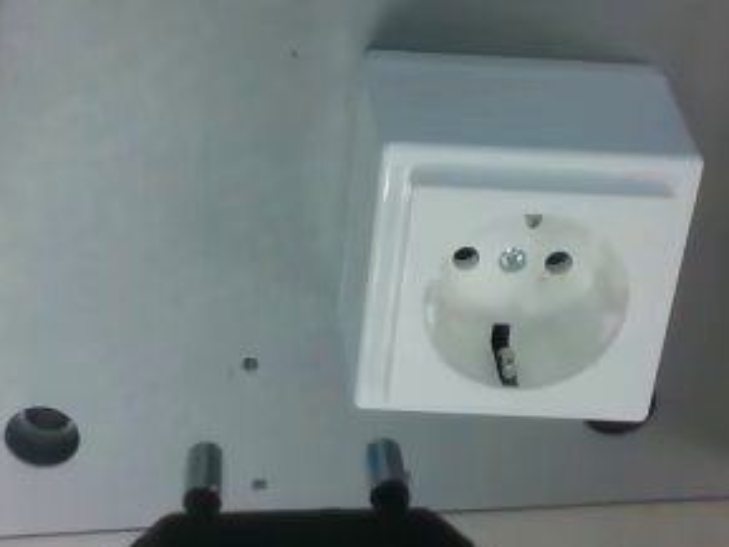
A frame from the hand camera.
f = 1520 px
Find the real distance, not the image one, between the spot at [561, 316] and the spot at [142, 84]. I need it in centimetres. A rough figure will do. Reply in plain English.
I get 10 cm.
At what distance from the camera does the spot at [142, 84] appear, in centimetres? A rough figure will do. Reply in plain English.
Somewhere near 33 cm.
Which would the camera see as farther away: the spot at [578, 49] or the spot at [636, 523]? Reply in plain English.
The spot at [636, 523] is the more distant one.
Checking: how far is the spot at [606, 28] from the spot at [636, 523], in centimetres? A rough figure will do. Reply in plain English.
Roughly 14 cm.
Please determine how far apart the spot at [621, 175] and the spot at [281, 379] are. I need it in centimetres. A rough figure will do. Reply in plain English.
Roughly 11 cm.
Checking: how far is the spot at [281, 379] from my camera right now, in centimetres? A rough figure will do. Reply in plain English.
Its depth is about 37 cm.
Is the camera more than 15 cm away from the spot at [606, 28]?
Yes
